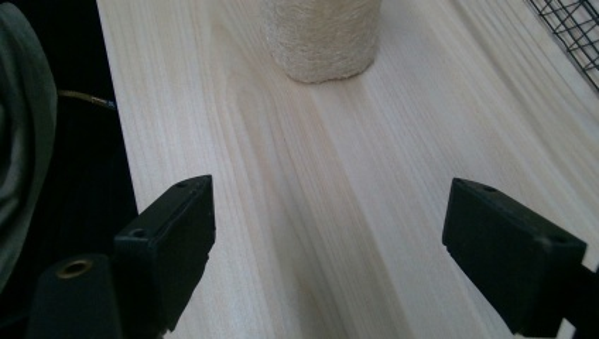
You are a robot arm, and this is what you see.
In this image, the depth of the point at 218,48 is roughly 0.182 m.
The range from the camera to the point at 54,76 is 0.308 m.
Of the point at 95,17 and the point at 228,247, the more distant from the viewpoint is the point at 95,17.
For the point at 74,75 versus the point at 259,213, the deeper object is the point at 74,75.
